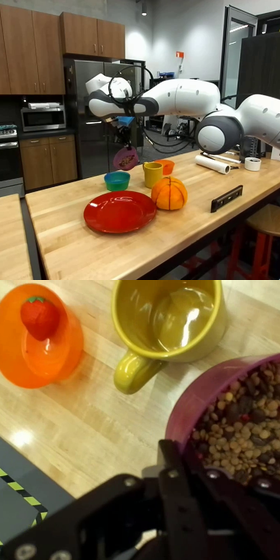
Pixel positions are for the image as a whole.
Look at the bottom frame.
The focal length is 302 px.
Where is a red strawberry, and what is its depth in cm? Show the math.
Position in the image: (40, 319)
Edge pixels: (27, 330), (53, 304)
Apparent size = √((53 - 27)² + (330 - 304)²) = 37 px
Real size ≈ 4.4 cm
Distance = focal length · real size / apparent size = 302 · 4.4 / 37 = 35.9 cm
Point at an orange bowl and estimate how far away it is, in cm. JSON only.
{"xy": [6, 342], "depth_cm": 39.1}
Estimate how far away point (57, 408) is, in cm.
40.9
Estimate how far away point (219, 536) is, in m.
0.094
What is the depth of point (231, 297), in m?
0.303
